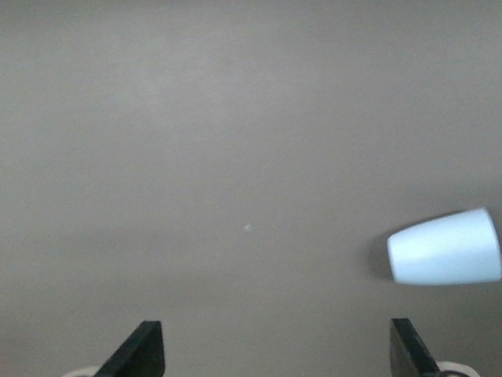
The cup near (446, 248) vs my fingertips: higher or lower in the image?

higher

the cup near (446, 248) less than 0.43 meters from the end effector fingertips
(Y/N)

Y

